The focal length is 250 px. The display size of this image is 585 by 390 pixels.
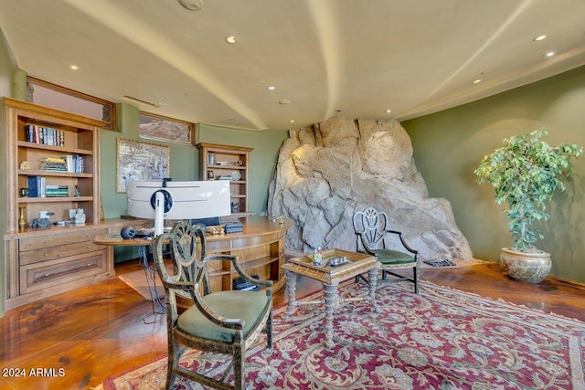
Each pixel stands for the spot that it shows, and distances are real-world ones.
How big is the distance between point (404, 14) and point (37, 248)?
14.3 ft

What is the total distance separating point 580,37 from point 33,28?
532 centimetres

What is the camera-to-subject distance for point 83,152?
334cm

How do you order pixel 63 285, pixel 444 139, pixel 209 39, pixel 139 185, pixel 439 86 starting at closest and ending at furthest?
pixel 139 185 → pixel 209 39 → pixel 63 285 → pixel 439 86 → pixel 444 139

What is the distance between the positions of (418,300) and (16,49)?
16.2 ft

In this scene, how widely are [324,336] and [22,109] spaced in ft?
12.7

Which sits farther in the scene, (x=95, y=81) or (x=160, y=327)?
(x=95, y=81)

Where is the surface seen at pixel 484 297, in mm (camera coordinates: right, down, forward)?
(2216, 1179, 2881)

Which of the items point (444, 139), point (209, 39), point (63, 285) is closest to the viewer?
point (209, 39)

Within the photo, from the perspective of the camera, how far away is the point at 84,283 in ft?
10.4

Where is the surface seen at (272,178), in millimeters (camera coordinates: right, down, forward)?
(-469, -393, 5969)

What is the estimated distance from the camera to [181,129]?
5.05 m

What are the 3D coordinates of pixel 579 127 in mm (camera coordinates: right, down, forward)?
(3816, -898, 3320)

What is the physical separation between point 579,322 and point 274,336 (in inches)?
110

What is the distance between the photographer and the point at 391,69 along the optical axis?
9.93 ft

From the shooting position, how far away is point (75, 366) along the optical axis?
172 cm

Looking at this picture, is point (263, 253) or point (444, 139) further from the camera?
point (444, 139)

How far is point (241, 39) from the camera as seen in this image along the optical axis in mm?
2377

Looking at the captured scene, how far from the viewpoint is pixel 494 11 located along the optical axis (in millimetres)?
2090

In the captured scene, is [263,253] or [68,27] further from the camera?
[263,253]

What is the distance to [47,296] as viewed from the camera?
2.82 meters

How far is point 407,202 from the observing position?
15.0ft

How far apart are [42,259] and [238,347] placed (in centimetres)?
292
